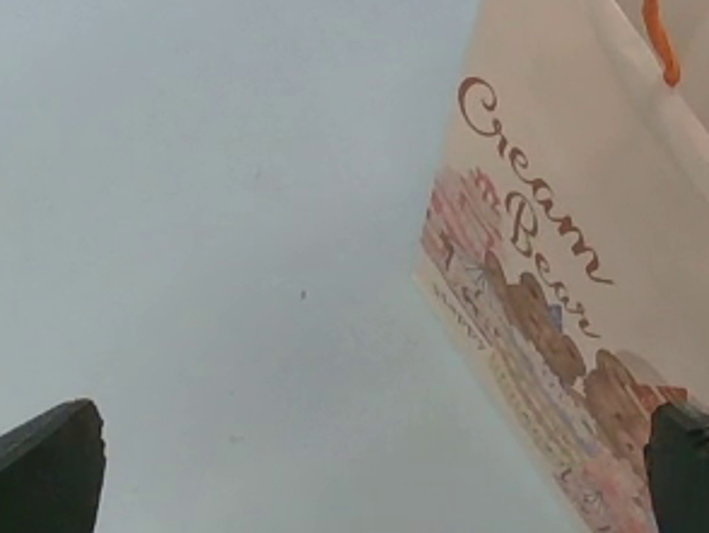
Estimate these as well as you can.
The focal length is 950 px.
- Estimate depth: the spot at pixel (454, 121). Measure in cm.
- 33.5 cm
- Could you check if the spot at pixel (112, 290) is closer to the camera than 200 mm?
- No
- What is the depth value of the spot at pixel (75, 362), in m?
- 0.465 m
